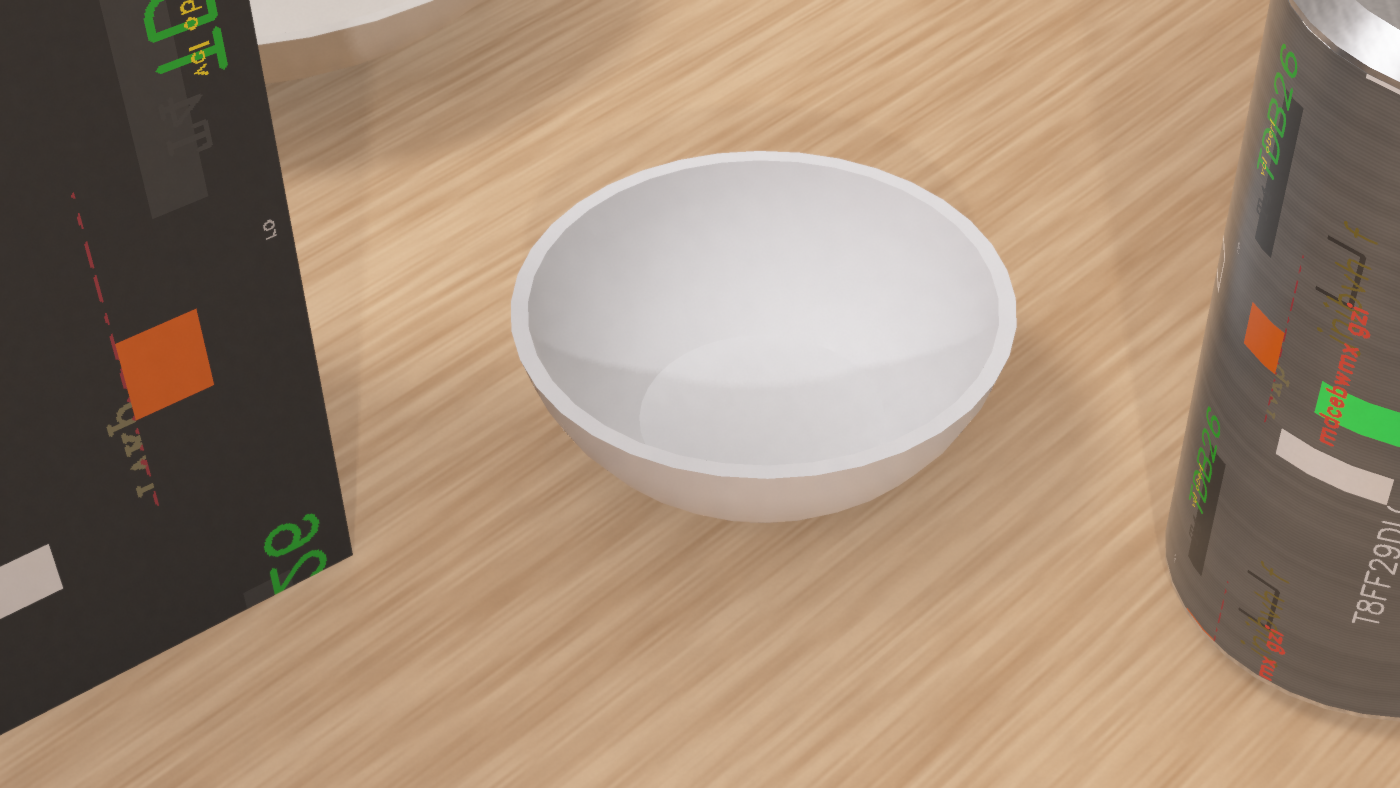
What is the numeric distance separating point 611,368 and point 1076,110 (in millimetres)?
136

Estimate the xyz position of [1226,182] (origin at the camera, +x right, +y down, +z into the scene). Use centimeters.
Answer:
(11.1, -4.4, 43.9)

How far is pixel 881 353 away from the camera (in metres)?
0.391

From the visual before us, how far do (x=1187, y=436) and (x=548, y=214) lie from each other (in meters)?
0.153

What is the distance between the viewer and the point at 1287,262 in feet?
0.949

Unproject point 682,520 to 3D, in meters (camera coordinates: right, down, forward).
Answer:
(-0.003, 0.022, 0.369)

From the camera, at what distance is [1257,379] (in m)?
0.305

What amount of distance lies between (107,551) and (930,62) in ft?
0.752

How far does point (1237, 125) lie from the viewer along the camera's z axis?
45.4 centimetres

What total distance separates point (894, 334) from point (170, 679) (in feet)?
0.473

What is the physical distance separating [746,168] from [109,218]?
0.138 meters

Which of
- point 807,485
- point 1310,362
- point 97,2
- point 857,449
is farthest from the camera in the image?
point 857,449

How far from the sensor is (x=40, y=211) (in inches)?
11.24

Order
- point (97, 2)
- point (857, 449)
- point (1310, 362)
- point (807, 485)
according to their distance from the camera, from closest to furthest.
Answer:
point (97, 2)
point (1310, 362)
point (807, 485)
point (857, 449)

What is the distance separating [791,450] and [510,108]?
5.04 inches

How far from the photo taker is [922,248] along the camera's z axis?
1.269 feet

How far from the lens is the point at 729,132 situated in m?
0.455

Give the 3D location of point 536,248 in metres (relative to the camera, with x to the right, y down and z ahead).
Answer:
(-0.029, -0.026, 0.376)

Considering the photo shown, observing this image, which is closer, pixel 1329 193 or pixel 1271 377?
pixel 1329 193

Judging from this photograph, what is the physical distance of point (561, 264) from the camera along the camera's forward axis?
1.244ft

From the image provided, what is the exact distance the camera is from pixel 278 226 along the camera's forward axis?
0.312 meters

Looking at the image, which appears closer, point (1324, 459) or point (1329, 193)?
point (1329, 193)
